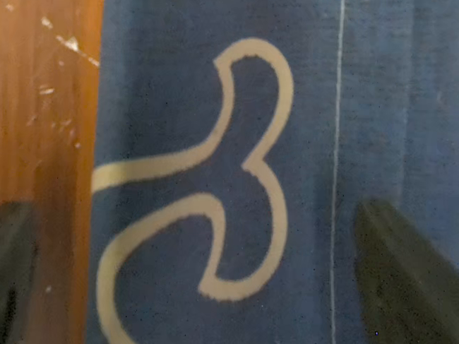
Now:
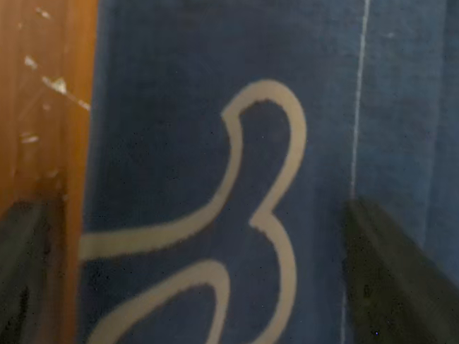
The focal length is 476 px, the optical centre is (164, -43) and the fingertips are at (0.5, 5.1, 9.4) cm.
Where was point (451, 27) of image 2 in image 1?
out of view
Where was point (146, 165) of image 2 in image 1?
[149, 102]
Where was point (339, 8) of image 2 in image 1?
out of view
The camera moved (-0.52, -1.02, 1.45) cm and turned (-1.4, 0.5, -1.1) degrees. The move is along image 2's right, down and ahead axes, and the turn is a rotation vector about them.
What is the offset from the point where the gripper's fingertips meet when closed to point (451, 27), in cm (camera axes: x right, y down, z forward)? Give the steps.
Match in image 1: out of view, so can't triangulate
Estimated depth: about 12.7 cm
Right of the camera = (x - centre x) * depth / focal length = (451 - 164) * 12.7 / 476 = 7.7 cm
Down from the camera = (y - centre y) * depth / focal length = (27 - (-43)) * 12.7 / 476 = 1.9 cm
Offset = (right, down, depth) - fingertips = (7.7, 1.9, 12.7) - (0.5, 5.1, 9.4) = (7.2, -3.2, 3.3) cm
Would the fingertips close on that exact spot? no
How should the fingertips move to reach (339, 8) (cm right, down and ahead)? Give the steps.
Match in image 1: out of view, so can't triangulate
Estimated depth: about 12.2 cm
Right of the camera = (x - centre x) * depth / focal length = (339 - 164) * 12.2 / 476 = 4.5 cm
Down from the camera = (y - centre y) * depth / focal length = (8 - (-43)) * 12.2 / 476 = 1.3 cm
Offset = (right, down, depth) - fingertips = (4.5, 1.3, 12.2) - (0.5, 5.1, 9.4) = (4.0, -3.8, 2.8) cm
Would the fingertips close on that exact spot? no
